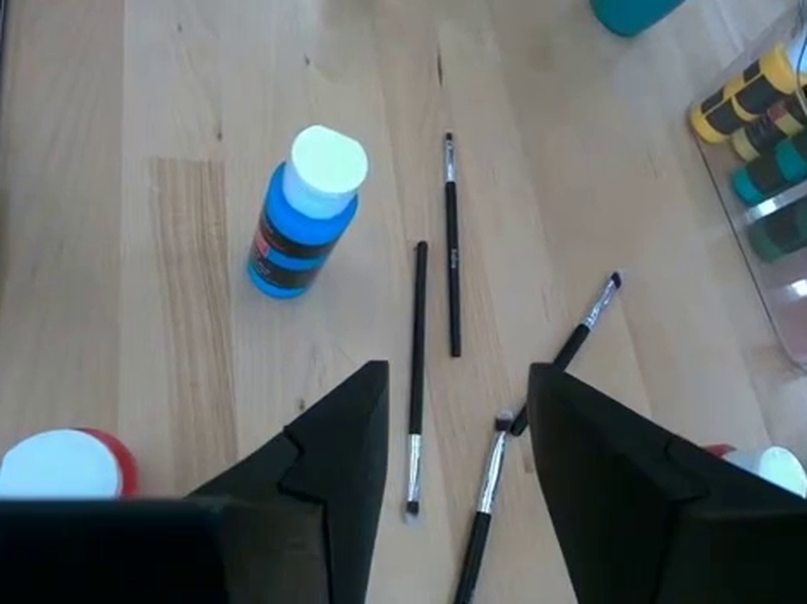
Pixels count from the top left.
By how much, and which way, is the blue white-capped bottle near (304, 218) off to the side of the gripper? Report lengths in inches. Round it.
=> Left 2 inches
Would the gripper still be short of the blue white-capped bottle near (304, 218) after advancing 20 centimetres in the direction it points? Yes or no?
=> No
